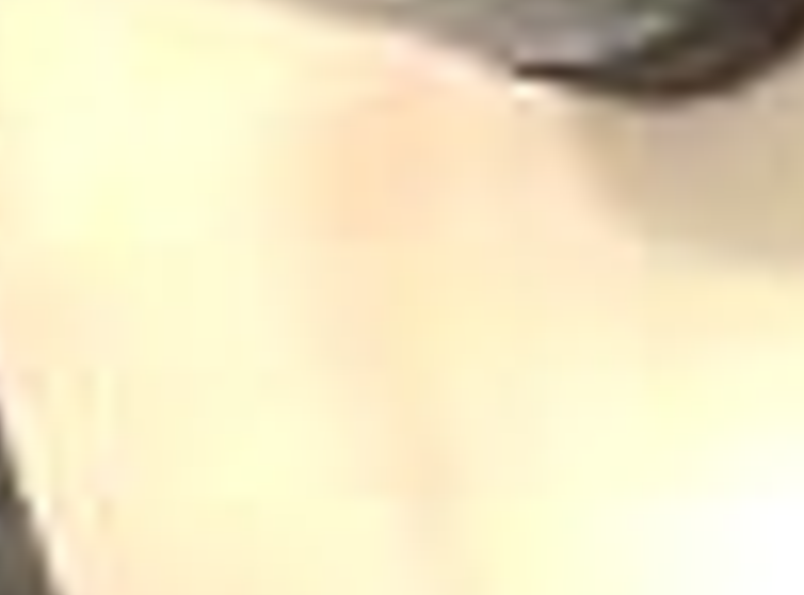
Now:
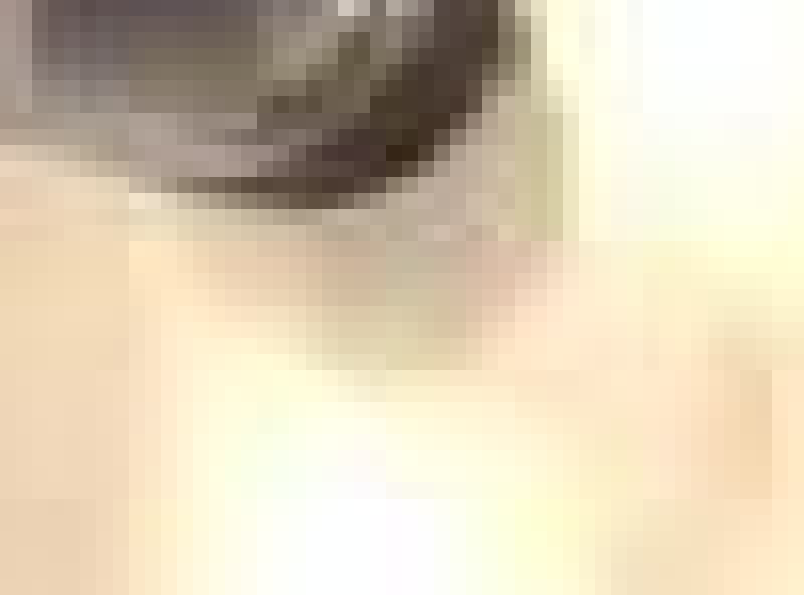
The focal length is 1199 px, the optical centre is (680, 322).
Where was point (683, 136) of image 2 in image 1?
out of view
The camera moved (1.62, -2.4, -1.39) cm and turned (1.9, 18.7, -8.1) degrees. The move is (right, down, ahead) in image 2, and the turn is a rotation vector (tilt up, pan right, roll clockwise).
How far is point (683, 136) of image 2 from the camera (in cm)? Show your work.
Same point in image 1: out of view, so can't triangulate
Depth ≈ 36.5 cm
